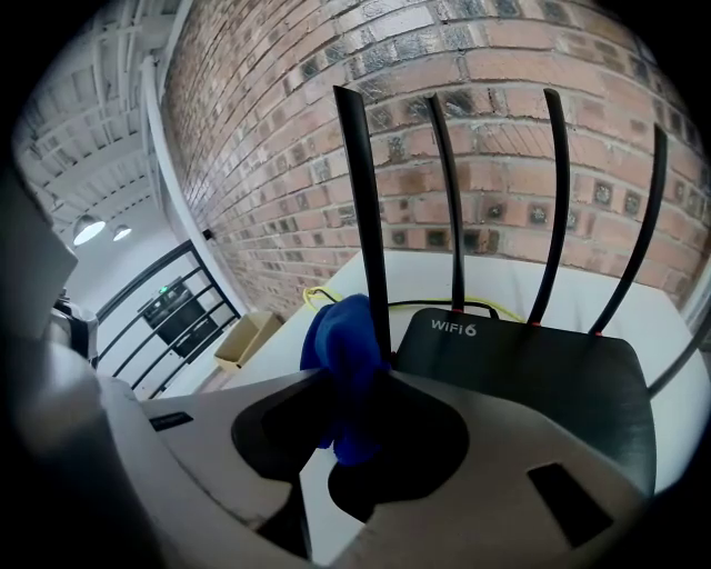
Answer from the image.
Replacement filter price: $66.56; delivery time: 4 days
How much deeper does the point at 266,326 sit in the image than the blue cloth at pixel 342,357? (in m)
about 0.951 m
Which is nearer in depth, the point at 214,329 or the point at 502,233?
the point at 502,233
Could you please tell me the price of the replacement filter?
$66.56
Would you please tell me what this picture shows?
A gripper holds a blue cloth beside a black device with tall antennas on a white table, with a brick wall behind it.
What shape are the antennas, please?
Long, thin and slightly tapered
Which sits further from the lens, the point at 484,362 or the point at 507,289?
the point at 507,289
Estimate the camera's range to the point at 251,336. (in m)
about 1.200 m
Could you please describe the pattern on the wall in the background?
The wall has a brick pattern in mixed reddish, tan and dark tones.
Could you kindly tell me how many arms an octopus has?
An octopus has eight arms.
